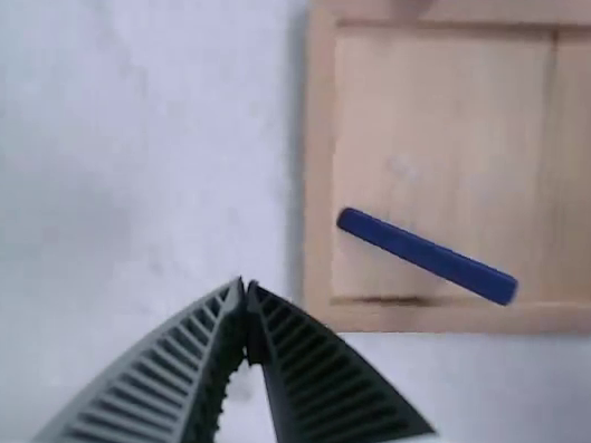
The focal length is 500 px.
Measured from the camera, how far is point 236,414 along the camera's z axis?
0.641 feet

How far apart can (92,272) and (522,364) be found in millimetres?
164

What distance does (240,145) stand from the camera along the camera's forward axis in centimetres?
18.4

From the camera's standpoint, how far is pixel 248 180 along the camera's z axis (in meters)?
0.185

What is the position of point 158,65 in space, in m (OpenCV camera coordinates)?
(-0.050, -0.057, 0.180)

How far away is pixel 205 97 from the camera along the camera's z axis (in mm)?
182

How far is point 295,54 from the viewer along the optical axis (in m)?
0.181

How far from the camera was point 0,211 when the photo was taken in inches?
7.34

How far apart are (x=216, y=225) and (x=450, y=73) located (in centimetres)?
10.1

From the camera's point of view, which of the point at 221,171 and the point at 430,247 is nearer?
the point at 430,247

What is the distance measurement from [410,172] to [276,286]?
0.212 feet

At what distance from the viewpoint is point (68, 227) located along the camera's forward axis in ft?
0.614

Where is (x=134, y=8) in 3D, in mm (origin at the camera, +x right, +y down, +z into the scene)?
(-58, -77, 178)

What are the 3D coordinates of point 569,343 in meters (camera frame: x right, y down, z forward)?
(0.100, 0.045, 0.192)

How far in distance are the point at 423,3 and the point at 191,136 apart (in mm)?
94

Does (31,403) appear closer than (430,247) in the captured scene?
No

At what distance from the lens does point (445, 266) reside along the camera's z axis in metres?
0.157

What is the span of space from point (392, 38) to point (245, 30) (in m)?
0.053

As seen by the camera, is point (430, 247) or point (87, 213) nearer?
point (430, 247)

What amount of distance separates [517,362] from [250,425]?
0.103m

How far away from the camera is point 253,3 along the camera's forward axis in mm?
178
